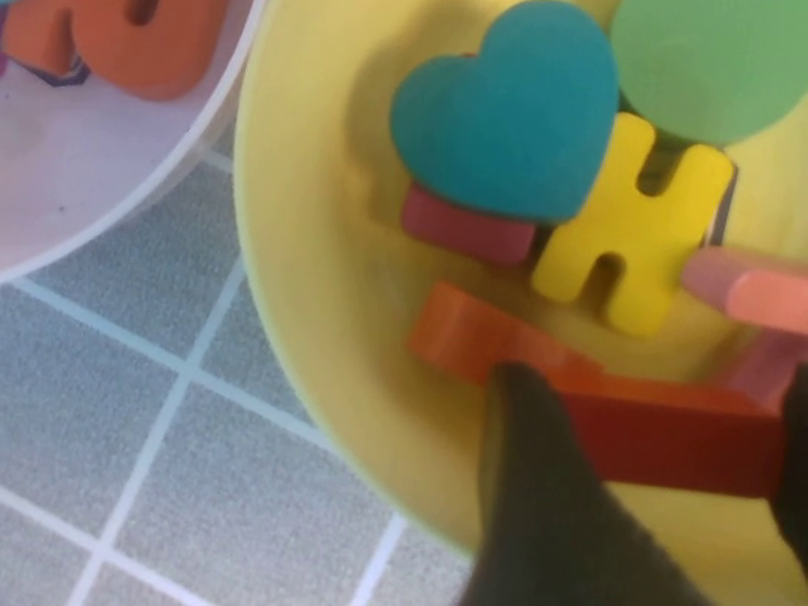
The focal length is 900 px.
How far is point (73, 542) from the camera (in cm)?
17.7
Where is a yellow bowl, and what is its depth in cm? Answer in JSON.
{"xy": [302, 264], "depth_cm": 14.2}
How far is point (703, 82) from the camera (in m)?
0.152
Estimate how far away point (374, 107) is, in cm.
16.2
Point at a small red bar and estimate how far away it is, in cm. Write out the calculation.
Pixel: (689, 439)
Edges: (411, 339), (778, 474)
Size in the image = sqrt((778 - 411)^2 + (474 - 339)^2) = 391 px
Real size ≈ 5.4 cm
Depth = focal length * real size / size in the image = 900 * 5.4 / 391 = 12.4 cm
